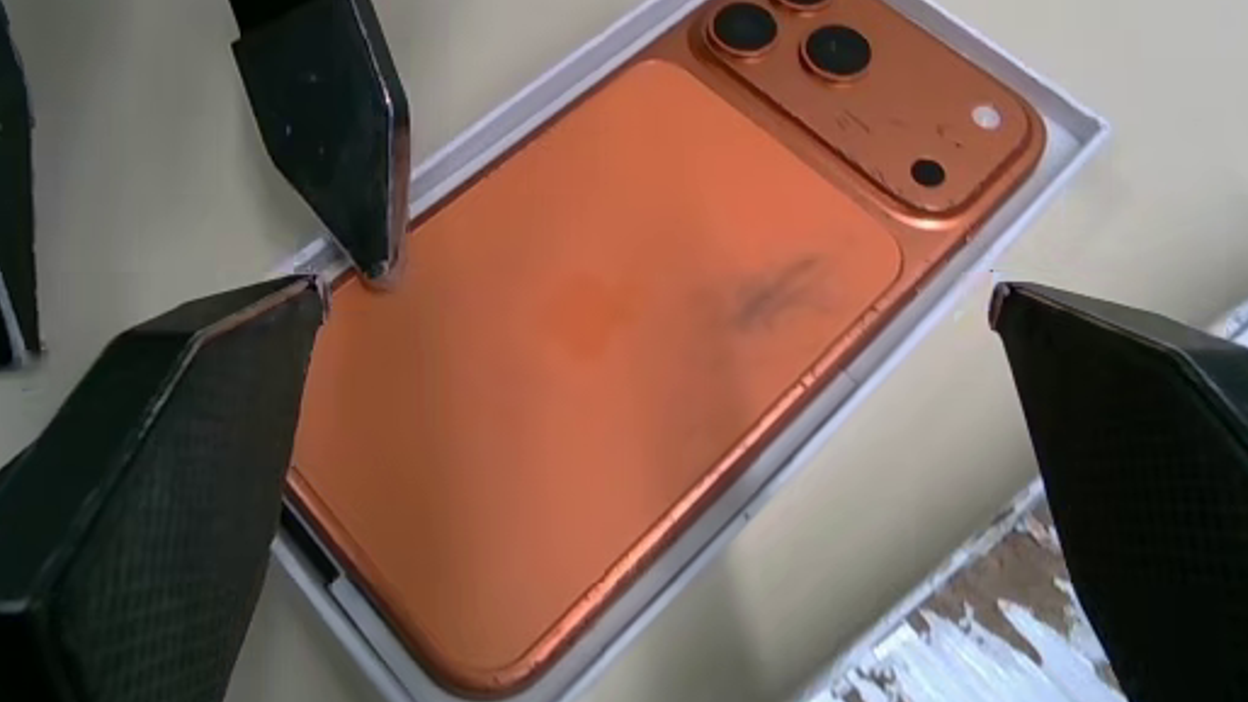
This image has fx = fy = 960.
Q1. Quick check: width of the smooth copper-orange phone? Give it in cm. Round it. Spell it out.
A1. seven centimetres

Q2. Straight-line distance, the smooth copper-orange phone to the shallow white box? Give it in cm. Round it. Spell it out.
A2. twelve centimetres

Q3. What's the distance from my viewpoint to the shallow white box? Give it in cm. Round it. Spell it out.
A3. twenty-two centimetres

